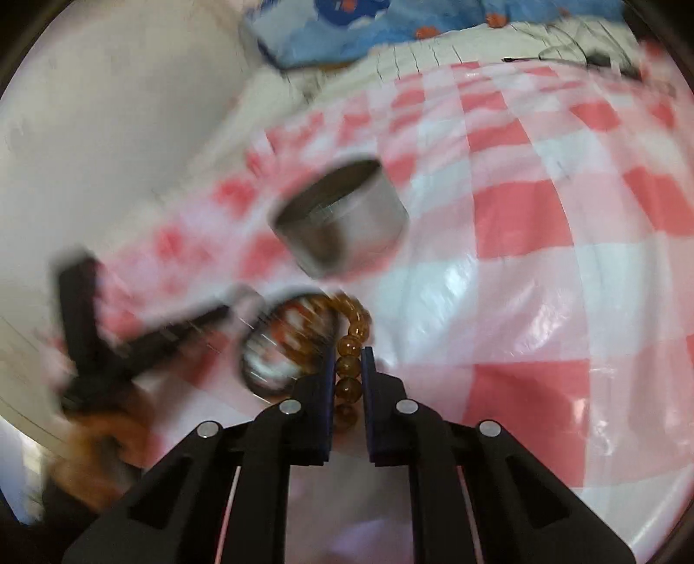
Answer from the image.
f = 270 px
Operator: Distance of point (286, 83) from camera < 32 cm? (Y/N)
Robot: N.
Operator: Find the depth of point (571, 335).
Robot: That's 8.1 cm.
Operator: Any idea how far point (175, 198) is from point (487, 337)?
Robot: 66.7 cm or so.
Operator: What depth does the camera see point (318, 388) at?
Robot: It's roughly 9.0 cm from the lens.
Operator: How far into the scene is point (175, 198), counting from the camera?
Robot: Estimated at 51.1 cm.
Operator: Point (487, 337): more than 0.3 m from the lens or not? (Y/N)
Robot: N.
